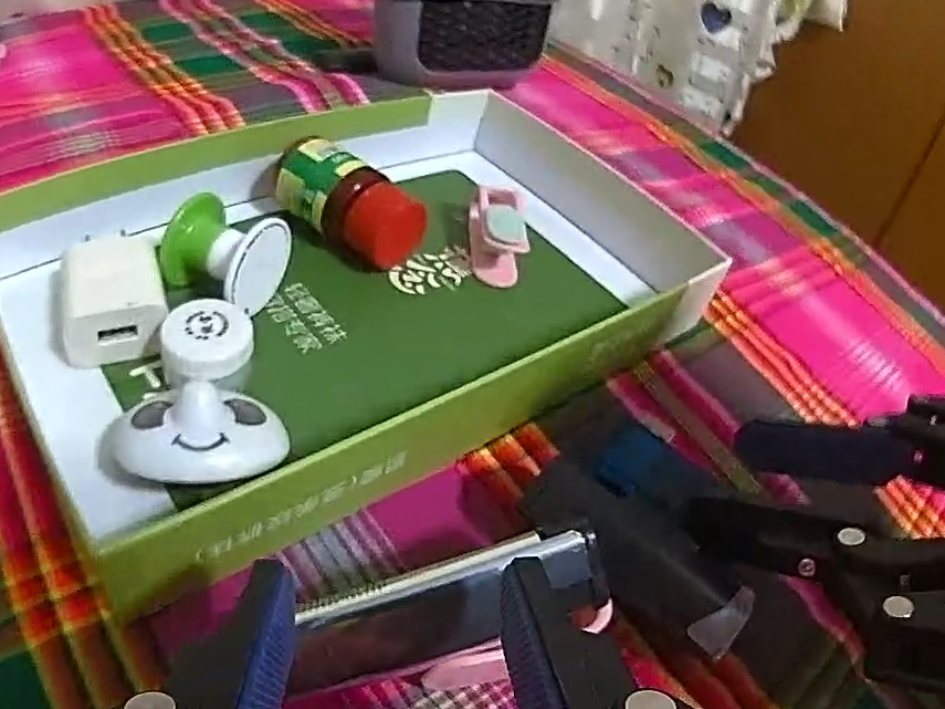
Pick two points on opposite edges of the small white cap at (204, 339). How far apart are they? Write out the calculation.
Actual size ≈ 2.6 cm
Endpoints: (161, 344), (253, 335)
Apparent size = √((253 − 161)² + (344 − 335)²) = 92 px
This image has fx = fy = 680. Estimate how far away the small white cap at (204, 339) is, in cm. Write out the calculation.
Distance from the camera = focal length × actual size / apparent size = 680 × 2.6 / 92 = 19.2 cm
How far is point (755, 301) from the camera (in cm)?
28.6
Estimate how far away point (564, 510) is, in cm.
16.7
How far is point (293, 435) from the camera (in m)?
0.190
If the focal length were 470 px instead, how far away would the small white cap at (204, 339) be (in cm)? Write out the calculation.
Distance from the camera = focal length × actual size / apparent size = 470 × 2.6 / 92 = 13.3 cm
